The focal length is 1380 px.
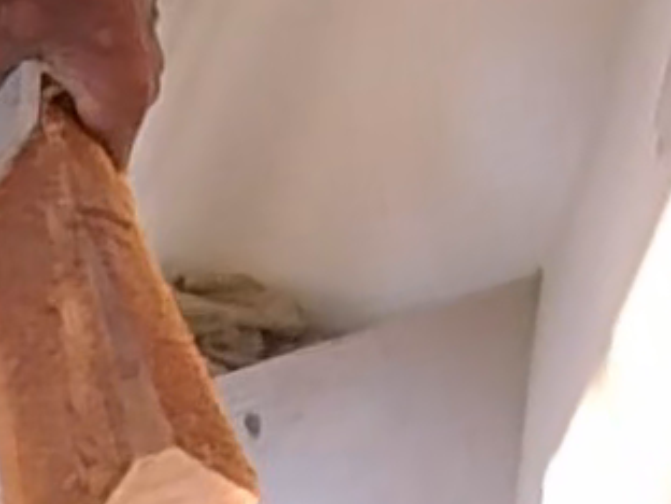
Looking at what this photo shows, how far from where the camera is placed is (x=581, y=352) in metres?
1.45

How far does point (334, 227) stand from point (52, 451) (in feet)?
4.09

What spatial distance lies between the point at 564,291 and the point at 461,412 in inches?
6.71

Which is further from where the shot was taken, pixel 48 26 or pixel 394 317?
pixel 394 317

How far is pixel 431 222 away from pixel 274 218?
180 millimetres

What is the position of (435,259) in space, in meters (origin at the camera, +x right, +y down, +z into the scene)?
(0.113, 0.008, 1.588)

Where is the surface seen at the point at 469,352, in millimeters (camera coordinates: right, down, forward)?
(149, 111, 1559)

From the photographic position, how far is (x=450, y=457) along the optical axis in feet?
4.85

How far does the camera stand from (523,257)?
1615mm

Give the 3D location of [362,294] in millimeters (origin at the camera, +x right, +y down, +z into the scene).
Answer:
(30, 48, 1590)

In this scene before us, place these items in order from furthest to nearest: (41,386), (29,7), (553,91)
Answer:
(553,91) > (29,7) > (41,386)

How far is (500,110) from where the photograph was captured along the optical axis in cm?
154.8

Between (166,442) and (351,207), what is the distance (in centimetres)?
128.0

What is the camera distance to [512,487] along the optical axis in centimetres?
144.9

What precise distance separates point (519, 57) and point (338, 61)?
0.669 feet

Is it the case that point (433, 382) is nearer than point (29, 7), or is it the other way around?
point (29, 7)

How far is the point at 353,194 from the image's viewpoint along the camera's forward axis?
160.2cm

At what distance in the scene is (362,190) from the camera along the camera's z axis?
5.256ft

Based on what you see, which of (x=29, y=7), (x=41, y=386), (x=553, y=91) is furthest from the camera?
(x=553, y=91)

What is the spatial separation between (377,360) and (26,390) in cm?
116.7

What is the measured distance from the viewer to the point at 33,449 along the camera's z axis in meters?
0.37

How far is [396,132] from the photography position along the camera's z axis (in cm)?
159.0
